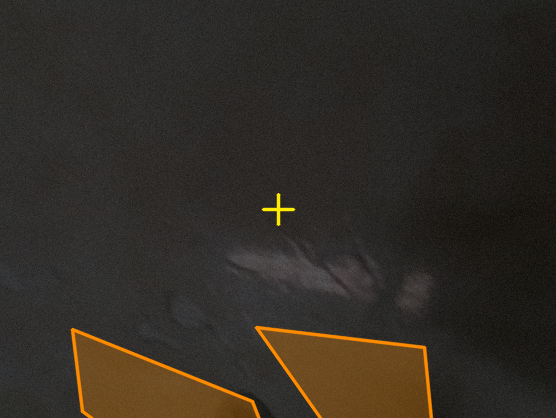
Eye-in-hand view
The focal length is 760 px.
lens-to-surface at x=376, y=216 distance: 0.110 m
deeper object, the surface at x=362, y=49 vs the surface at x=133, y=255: the surface at x=133, y=255
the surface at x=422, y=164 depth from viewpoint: 0.104 m
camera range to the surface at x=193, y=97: 0.121 m
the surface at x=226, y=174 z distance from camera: 0.122 m
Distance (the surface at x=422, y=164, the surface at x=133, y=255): 0.059 m
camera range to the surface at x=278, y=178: 0.117 m
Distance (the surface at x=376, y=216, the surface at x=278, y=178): 0.017 m
